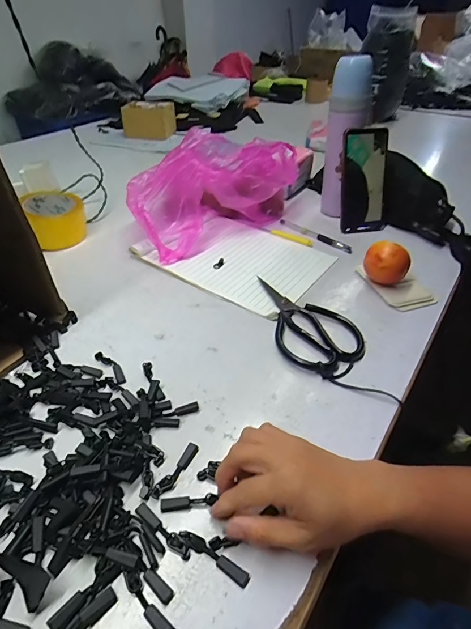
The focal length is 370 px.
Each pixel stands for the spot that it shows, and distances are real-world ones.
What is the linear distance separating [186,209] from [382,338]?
0.352 meters

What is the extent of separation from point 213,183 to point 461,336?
1778 mm

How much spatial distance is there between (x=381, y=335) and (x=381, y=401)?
10.3cm

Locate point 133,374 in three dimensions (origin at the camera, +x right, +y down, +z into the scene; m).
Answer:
(-0.111, 0.066, 0.405)

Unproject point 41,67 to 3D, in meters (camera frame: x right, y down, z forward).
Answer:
(-1.156, -1.469, 2.201)

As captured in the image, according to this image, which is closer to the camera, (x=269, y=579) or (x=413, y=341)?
(x=269, y=579)

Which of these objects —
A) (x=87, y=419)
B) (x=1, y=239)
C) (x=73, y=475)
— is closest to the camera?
(x=73, y=475)

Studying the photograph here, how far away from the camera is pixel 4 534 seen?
285 mm

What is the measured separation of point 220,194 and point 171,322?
0.248 metres

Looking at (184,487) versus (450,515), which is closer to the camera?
(450,515)

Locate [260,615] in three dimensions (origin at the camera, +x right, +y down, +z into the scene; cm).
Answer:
(1.7, 20.1, 24.7)

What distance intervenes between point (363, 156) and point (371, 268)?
0.721ft

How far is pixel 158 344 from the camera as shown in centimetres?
44.3

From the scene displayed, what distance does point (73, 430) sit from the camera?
1.165 ft

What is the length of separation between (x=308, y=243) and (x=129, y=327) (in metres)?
0.323

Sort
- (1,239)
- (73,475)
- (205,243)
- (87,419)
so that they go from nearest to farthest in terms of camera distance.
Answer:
1. (73,475)
2. (87,419)
3. (1,239)
4. (205,243)

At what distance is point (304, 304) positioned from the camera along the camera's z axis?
19.14 inches

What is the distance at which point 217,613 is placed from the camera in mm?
247

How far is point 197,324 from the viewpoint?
468 millimetres

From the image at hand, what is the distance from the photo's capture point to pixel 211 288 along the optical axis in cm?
52.0

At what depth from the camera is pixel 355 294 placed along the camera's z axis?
52.2 cm

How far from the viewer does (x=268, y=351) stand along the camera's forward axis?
43.2 cm
